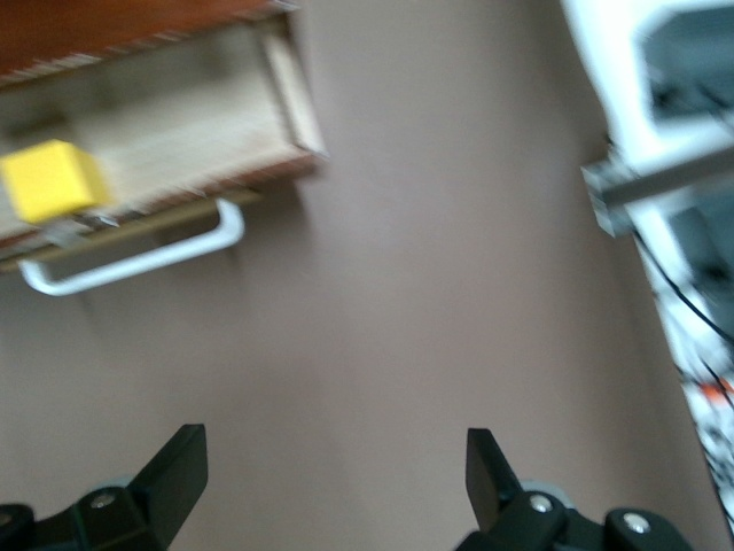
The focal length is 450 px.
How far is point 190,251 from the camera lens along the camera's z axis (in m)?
0.382

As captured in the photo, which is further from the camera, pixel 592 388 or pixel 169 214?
pixel 592 388

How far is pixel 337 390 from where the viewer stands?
0.518m

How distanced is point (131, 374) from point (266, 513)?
0.221 metres

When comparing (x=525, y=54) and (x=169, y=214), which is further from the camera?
(x=525, y=54)

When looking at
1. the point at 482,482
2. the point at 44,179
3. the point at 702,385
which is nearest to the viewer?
the point at 482,482

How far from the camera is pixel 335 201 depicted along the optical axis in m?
0.521

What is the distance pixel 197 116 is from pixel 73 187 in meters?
0.119

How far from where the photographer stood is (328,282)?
0.519 m

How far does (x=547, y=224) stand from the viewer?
547 mm

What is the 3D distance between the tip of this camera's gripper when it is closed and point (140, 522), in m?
0.076

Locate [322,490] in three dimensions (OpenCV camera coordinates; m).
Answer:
(-0.055, 0.248, 0.514)

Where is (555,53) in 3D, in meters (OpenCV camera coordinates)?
(0.233, -0.280, 0.551)

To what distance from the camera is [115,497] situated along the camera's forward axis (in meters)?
0.106

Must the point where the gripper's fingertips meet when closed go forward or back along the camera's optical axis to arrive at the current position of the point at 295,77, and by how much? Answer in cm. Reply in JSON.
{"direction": "forward", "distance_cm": 20.8}

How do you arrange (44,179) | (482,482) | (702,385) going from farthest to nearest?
(702,385), (44,179), (482,482)

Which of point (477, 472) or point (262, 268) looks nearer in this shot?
point (477, 472)

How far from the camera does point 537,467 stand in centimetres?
54.2

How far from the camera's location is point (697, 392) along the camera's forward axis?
21.07 inches

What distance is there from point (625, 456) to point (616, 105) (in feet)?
1.401

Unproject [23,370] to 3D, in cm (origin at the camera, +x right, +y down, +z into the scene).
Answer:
(-38.0, 10.2, 48.2)

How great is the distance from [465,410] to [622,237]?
0.295 m

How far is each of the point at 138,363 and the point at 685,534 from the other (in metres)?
0.703

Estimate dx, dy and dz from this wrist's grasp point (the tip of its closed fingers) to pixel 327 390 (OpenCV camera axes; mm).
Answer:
(-39, 72, 353)

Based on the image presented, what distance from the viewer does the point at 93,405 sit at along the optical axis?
19.24 inches

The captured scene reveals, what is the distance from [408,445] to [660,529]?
0.457 meters

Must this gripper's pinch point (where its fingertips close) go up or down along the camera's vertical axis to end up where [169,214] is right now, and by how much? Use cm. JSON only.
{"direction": "up", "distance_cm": 11.2}
